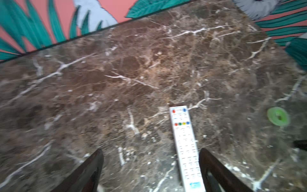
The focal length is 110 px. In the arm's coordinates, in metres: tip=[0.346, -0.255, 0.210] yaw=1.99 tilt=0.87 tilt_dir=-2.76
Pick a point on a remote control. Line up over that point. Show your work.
Remote control: pixel (184, 144)
Spot straight below the gripper: (145, 146)
Error right in the picture ~ 0.096 m
Error up in the picture ~ 0.004 m
Picture right, in the arm's axes = (cos(yaw), sin(yaw)) = (cos(1.99), sin(1.99)) = (-0.407, 0.913)
Picture up, in the arm's axes = (-sin(yaw), cos(yaw)) = (-0.913, -0.407)
Move = error right * picture right + error up * picture up = 0.096 * (-0.407, 0.913) + 0.004 * (-0.913, -0.407) = (-0.043, 0.086) m
New position = tip + move = (0.346, -0.255) + (-0.043, 0.086) = (0.303, -0.169) m
Distance to move = sqrt((-0.043)**2 + 0.086**2) = 0.096 m
Lined up before moving (within 0.02 m)? 0.096 >= 0.02, so no
